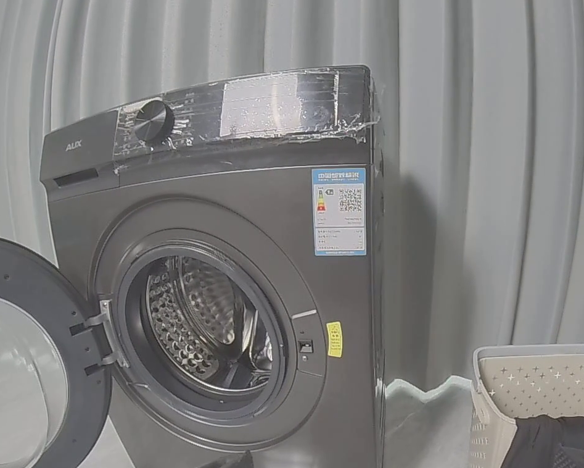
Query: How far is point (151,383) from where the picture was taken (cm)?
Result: Approximately 56.4cm
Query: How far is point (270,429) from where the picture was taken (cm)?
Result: Approximately 49.6cm
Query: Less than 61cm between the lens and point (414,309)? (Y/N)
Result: N
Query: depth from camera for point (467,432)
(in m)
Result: Approximately 0.698m
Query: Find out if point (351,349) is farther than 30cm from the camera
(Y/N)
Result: Y
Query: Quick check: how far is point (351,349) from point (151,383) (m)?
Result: Approximately 0.393m
